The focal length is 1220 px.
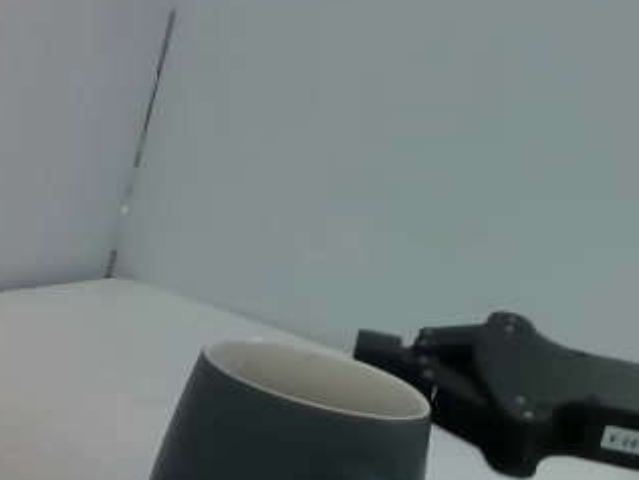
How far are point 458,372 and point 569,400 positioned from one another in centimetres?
4.8

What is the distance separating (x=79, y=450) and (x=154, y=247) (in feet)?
1.256

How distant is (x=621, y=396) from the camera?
46.0 cm

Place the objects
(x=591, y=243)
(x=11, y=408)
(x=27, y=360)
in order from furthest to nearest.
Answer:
(x=591, y=243) → (x=27, y=360) → (x=11, y=408)

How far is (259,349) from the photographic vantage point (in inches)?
17.41

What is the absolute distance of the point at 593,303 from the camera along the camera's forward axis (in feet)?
2.637

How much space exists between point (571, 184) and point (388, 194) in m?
0.125

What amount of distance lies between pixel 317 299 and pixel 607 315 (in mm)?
201

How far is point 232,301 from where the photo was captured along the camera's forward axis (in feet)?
2.928

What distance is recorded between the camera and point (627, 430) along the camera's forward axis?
17.85 inches

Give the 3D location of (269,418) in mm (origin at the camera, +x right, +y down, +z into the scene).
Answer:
(-16, 56, 382)

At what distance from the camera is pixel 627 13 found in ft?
2.575

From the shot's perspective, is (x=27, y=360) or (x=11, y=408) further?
(x=27, y=360)

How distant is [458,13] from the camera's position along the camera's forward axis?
82.2cm

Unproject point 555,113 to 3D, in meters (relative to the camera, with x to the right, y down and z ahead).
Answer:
(0.154, -0.082, 0.804)

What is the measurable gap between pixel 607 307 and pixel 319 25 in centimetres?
27.5

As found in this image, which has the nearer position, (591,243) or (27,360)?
(27,360)

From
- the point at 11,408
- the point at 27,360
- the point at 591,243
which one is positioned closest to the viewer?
the point at 11,408

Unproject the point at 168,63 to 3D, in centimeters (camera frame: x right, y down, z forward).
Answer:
(-11.1, -12.9, 89.8)

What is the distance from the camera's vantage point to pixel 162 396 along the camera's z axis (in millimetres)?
654

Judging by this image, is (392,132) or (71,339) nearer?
(71,339)

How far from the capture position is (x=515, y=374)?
47.3 cm

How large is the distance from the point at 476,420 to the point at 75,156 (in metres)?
0.439
